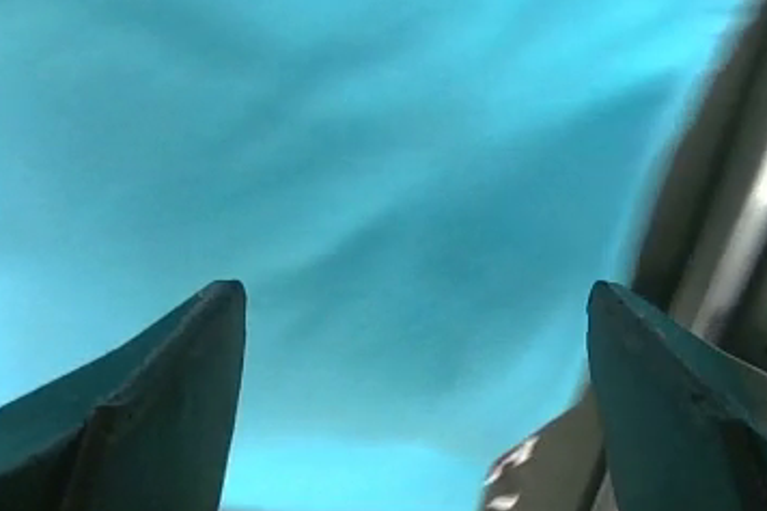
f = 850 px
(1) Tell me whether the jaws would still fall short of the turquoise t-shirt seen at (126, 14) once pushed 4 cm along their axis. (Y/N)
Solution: Y
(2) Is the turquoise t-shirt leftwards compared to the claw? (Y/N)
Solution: Y
